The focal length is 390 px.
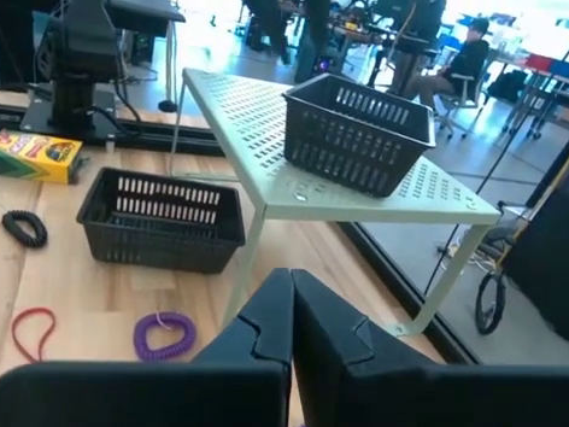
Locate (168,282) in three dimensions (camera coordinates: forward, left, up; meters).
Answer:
(0.376, 0.115, -0.068)

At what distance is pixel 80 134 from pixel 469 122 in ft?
16.05

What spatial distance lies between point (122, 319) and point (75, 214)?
16.4 cm

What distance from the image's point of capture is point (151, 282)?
0.37 m

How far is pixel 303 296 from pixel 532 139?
5350 millimetres

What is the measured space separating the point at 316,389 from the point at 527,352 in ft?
7.06

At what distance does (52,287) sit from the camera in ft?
1.07

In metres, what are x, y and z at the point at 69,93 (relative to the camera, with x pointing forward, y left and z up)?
(0.519, 0.298, 0.166)

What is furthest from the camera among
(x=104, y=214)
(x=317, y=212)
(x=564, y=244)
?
(x=564, y=244)

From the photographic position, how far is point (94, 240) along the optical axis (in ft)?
1.15

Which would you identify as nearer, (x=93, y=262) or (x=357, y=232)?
(x=93, y=262)

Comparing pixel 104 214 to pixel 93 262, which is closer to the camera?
pixel 93 262

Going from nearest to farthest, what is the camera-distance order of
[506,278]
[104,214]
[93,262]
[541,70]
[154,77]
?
[93,262] → [104,214] → [506,278] → [154,77] → [541,70]

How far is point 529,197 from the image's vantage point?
360.1 cm

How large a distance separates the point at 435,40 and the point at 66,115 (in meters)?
4.37

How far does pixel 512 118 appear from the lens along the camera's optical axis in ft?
14.12

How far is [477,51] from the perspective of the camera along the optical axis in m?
4.03

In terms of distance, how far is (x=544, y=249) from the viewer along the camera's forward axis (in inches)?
84.83

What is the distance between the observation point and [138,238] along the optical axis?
1.171 feet

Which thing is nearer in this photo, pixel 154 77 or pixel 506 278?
pixel 506 278

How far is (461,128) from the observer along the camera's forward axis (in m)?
4.69

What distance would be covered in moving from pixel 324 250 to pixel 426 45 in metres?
4.32

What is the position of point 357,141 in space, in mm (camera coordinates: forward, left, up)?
(285, -52, 51)
